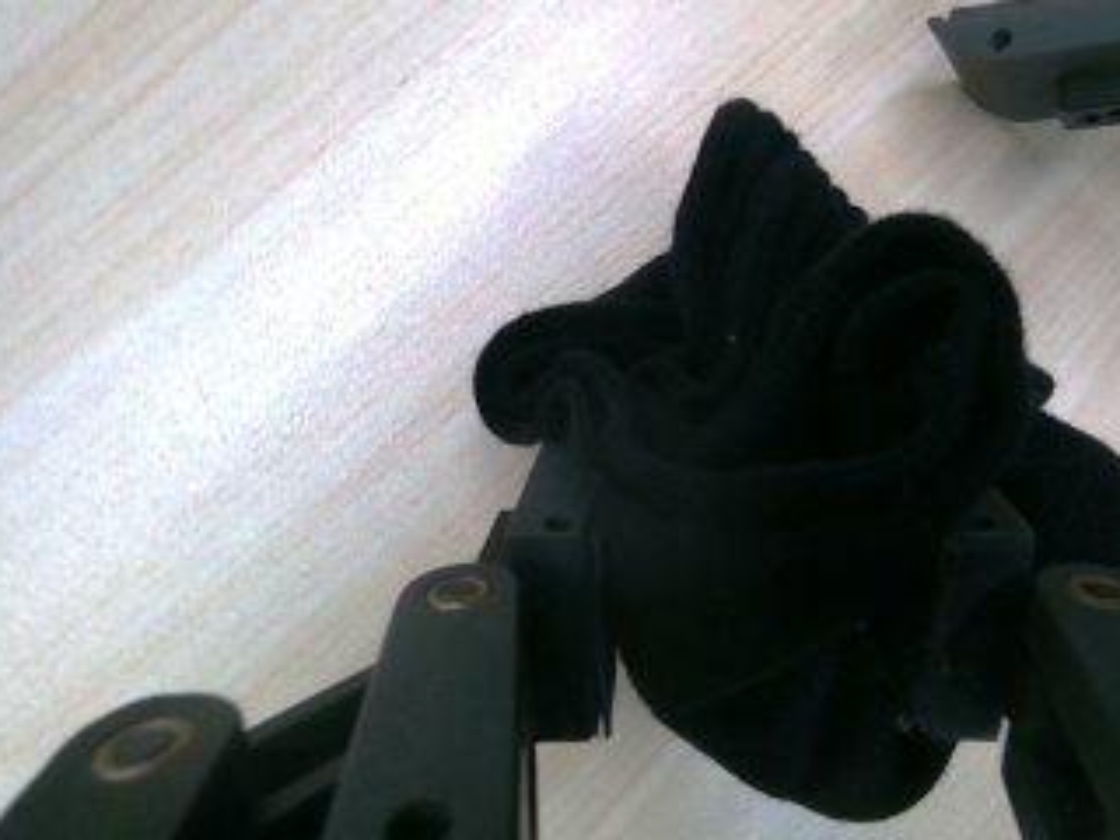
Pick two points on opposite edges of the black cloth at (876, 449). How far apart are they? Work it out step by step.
True size ~ 5.4 cm
Edge pixels: (627, 670), (1020, 322)
Size in pixels = sqrt((1020 - 627)**2 + (670 - 322)**2) = 525 px
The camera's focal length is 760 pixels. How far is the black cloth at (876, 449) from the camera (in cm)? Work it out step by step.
Distance from the camera = focal length * true size / size in pixels = 760 * 5.4 / 525 = 7.8 cm
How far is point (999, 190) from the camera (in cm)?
13.3
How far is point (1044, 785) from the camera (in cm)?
6.5
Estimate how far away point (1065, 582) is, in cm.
6.9
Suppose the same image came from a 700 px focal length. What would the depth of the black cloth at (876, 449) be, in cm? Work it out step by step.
Distance from the camera = focal length * true size / size in pixels = 700 * 5.4 / 525 = 7.2 cm
